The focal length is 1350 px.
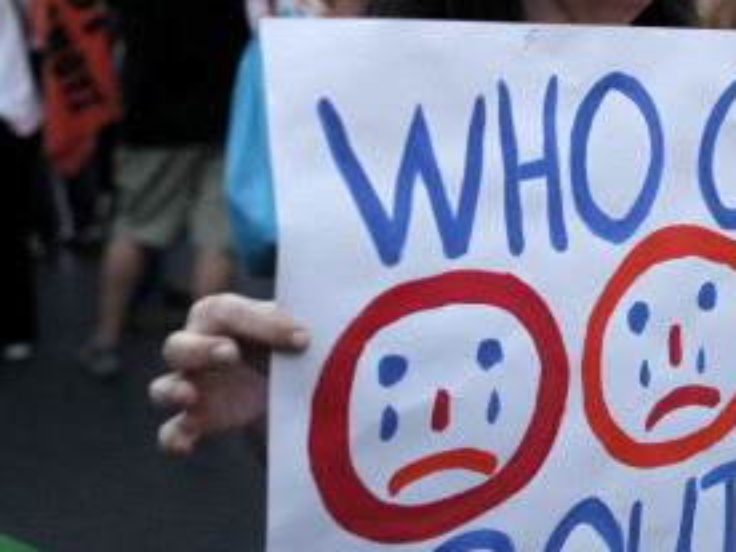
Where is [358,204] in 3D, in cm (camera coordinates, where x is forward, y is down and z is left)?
(110, -6, 1)

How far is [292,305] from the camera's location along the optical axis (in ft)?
3.55

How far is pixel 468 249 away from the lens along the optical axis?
1.17 metres

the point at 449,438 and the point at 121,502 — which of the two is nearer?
the point at 449,438

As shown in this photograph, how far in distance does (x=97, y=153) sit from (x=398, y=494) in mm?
7198

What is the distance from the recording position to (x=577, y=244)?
48.6 inches

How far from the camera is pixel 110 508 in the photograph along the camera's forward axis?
399 centimetres

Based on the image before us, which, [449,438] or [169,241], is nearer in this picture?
[449,438]

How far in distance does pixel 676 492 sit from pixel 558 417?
0.18 m

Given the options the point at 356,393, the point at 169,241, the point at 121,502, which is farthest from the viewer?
the point at 169,241

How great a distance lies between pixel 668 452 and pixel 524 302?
24 cm

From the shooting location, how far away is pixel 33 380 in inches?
206

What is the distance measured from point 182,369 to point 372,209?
0.20 meters

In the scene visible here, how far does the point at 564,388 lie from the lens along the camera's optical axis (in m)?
1.23

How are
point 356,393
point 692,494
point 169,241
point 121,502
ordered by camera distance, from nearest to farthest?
point 356,393 → point 692,494 → point 121,502 → point 169,241

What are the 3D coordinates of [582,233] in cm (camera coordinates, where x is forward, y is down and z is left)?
(124, -4, -20)

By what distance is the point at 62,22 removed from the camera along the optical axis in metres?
5.40

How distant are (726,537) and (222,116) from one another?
3.73 metres

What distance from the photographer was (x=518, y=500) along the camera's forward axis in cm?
122

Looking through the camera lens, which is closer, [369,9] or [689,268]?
[689,268]

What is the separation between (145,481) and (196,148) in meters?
1.32

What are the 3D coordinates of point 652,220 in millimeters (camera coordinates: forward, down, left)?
(1288, -54, -275)

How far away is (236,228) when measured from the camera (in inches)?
55.0
